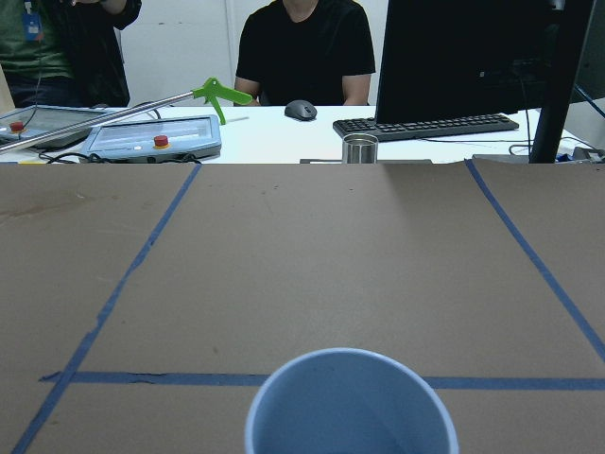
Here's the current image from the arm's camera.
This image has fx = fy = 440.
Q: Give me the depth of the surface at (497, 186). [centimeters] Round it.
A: 58 cm
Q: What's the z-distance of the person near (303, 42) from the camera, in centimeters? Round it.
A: 144 cm
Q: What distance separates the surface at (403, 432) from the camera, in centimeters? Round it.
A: 19 cm
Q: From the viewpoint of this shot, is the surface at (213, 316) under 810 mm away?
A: yes
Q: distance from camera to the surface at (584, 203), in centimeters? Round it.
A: 54 cm
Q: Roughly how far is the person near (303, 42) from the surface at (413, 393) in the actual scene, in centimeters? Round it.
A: 143 cm
